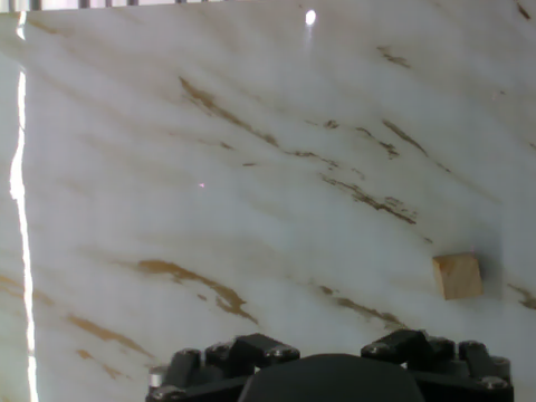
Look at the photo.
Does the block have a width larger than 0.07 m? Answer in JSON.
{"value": false}
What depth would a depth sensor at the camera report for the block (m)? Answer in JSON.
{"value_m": 0.398}
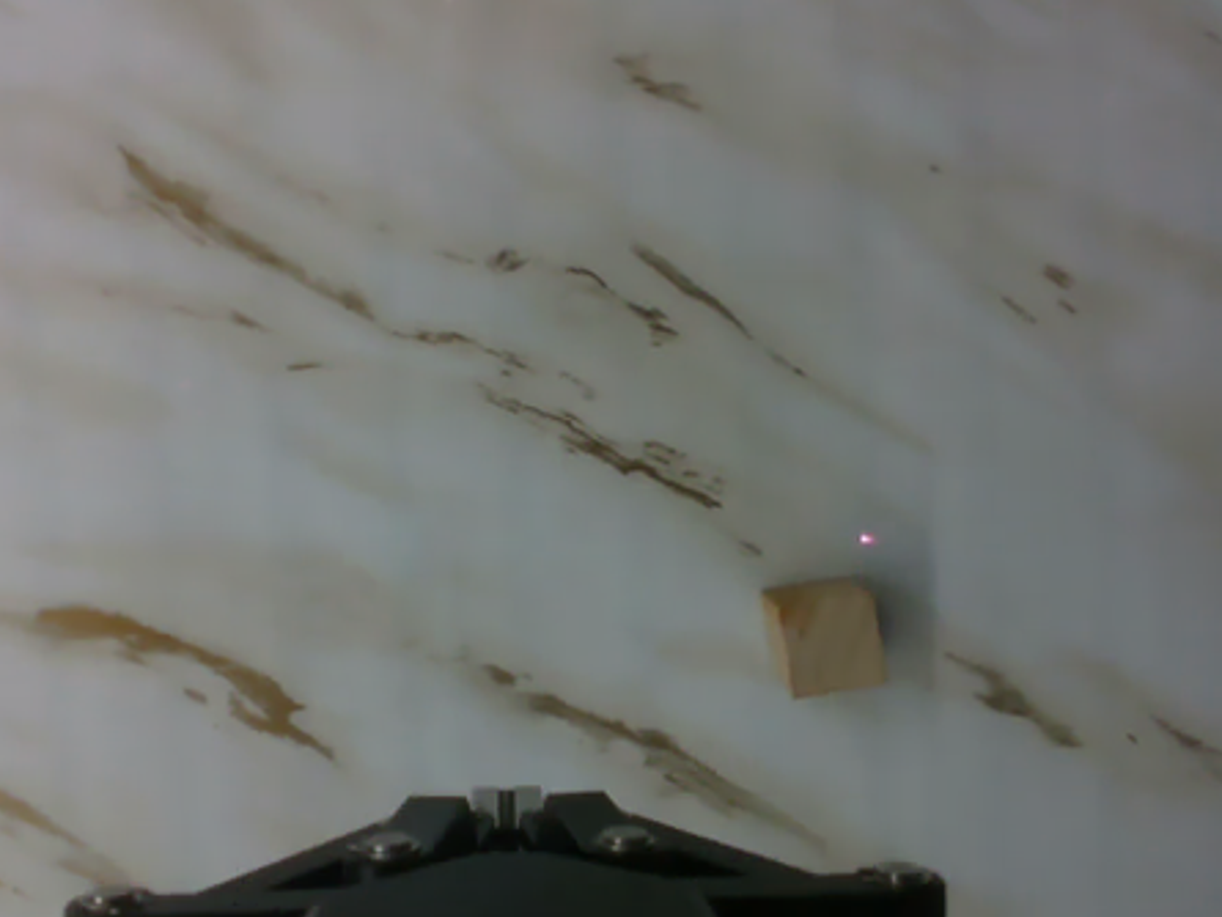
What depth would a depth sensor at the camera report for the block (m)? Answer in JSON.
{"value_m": 0.396}
